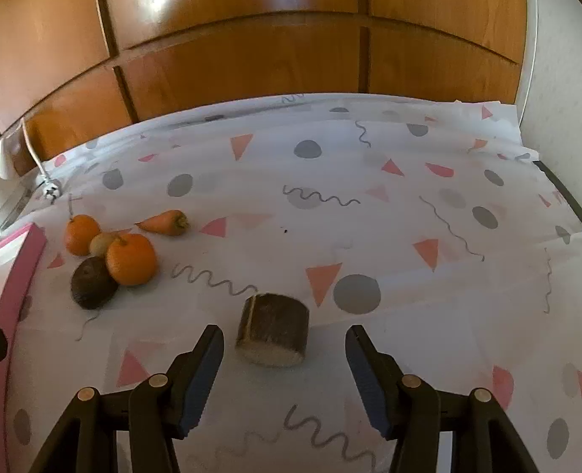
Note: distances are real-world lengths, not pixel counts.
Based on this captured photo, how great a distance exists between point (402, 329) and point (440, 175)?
19.1 cm

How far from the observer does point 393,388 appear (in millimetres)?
68

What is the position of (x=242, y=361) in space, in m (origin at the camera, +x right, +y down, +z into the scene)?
(-0.026, 0.068, 0.128)

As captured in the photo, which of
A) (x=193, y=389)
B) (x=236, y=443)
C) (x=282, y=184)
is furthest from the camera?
(x=282, y=184)

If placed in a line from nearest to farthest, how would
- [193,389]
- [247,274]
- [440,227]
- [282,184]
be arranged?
1. [193,389]
2. [247,274]
3. [440,227]
4. [282,184]

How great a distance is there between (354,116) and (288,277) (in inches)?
10.57

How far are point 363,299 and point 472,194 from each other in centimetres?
18.6

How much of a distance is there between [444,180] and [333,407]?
24.4 cm

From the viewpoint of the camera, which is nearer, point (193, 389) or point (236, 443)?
point (193, 389)

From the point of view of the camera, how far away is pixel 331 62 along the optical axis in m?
0.335

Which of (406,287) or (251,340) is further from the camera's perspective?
(406,287)

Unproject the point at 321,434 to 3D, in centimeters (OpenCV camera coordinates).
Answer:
(1.5, 9.5, 9.8)

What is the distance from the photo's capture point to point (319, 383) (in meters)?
0.118

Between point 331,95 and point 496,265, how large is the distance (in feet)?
1.067

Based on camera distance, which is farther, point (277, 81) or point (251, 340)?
point (277, 81)

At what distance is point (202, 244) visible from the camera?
0.629 feet

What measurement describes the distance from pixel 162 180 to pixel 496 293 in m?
0.327

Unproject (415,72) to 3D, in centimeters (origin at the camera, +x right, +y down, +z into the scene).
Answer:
(21.1, -28.4, 34.2)

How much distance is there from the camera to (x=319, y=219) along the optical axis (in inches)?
8.01

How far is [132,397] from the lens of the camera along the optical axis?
0.057 m

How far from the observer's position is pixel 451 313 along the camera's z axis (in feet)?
0.456

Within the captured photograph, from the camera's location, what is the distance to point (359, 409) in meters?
0.106

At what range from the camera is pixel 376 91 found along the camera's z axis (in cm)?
37.0
